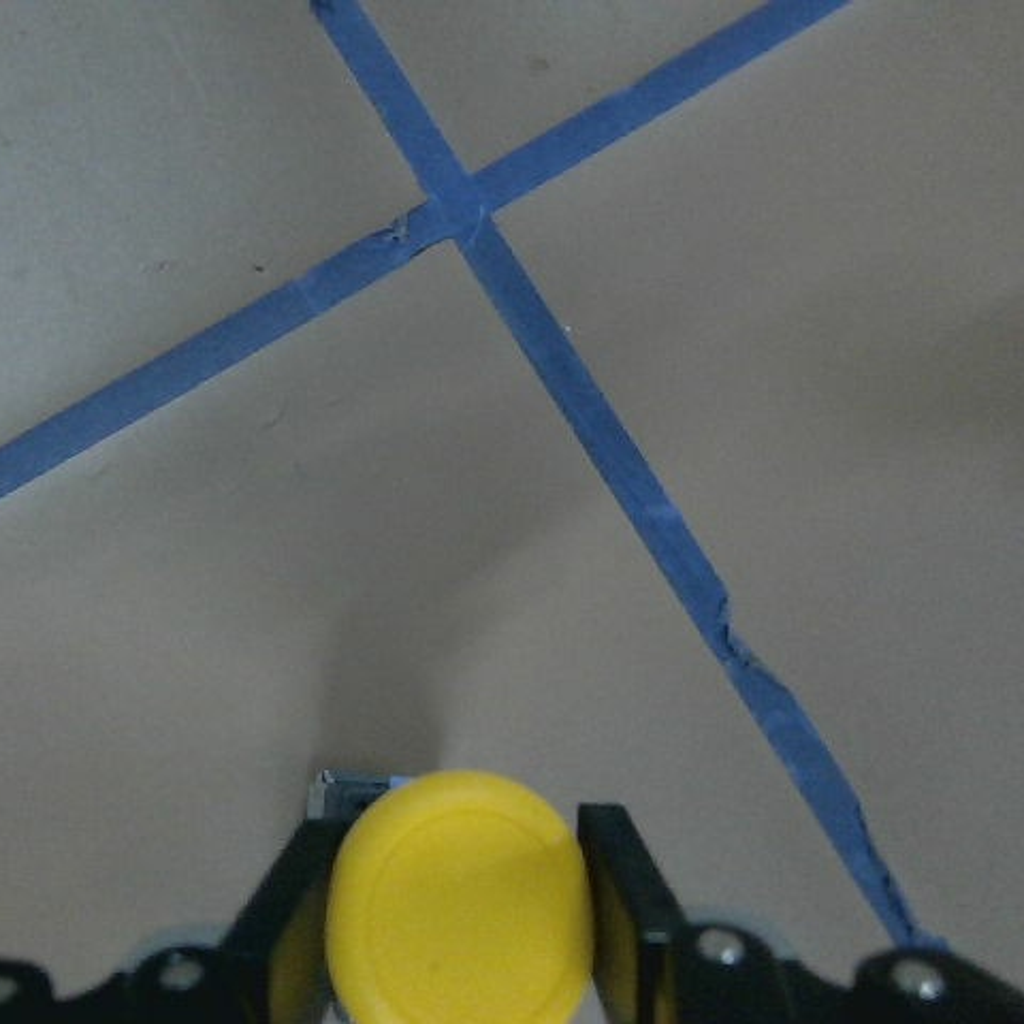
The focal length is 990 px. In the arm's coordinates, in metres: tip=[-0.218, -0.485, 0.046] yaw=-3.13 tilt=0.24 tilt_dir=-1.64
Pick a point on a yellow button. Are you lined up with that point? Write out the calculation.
Yellow button: at (457, 901)
Going straight down, the gripper lands at: (454, 876)
Offset right in the picture ~ -0.001 m
Offset up in the picture ~ 0.001 m
Picture right, in the arm's axes = (cos(yaw), sin(yaw)) = (cos(-3.13), sin(-3.13)) = (-1.000, -0.012)
Picture up, in the arm's axes = (-sin(yaw), cos(yaw)) = (0.012, -1.000)
Move = offset right * picture right + offset up * picture up = -0.001 * (-1.000, -0.012) + 0.001 * (0.012, -1.000) = (0.001, -0.001) m
Goal = tip + move = (-0.218, -0.485) + (0.001, -0.001) = (-0.217, -0.486) m
Distance to move = sqrt(0.001**2 + (-0.001)**2) = 0.001 m
Lined up (within 0.02 m)? 0.001 < 0.02, so yes
